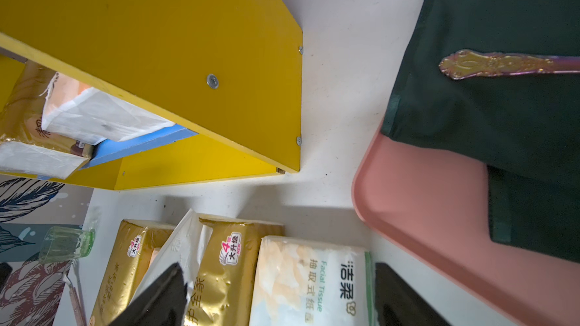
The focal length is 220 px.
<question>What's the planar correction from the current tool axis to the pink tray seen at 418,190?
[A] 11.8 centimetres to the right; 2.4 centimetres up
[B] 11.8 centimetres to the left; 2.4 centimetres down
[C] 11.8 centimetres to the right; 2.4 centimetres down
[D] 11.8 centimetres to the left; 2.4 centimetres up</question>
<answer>C</answer>
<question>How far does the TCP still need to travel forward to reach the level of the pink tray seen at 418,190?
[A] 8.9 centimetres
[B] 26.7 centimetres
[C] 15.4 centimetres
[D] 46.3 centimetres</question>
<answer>A</answer>
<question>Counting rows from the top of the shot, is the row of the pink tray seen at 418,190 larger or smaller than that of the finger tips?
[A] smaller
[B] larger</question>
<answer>A</answer>
